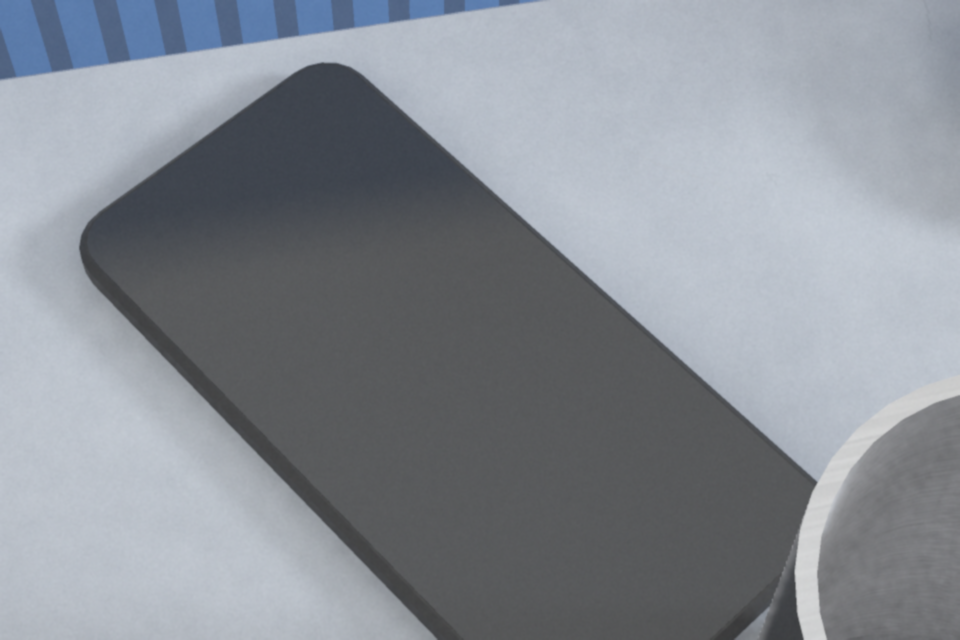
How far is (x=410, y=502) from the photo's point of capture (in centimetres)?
37.7

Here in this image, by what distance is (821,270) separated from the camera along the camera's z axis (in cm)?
41.4

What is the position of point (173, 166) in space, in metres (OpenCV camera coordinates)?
(-0.066, -0.033, 0.416)

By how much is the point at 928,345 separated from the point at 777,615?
138mm

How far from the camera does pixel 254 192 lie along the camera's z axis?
16.25 inches

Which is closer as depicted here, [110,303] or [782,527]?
[782,527]

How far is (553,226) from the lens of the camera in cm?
41.9

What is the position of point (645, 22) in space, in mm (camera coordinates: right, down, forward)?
(38, -69, 447)

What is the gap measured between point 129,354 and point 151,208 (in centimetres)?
3.2

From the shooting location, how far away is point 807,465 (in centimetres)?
39.1

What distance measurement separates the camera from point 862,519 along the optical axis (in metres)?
0.310

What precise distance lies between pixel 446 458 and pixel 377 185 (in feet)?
0.218

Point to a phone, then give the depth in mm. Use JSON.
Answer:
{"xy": [445, 379], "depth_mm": 391}

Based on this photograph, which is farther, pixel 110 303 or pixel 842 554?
pixel 110 303

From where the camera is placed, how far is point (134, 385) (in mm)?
399

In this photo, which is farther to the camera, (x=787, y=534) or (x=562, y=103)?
(x=562, y=103)

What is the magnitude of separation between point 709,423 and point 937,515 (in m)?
0.073

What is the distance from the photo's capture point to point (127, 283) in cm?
40.1
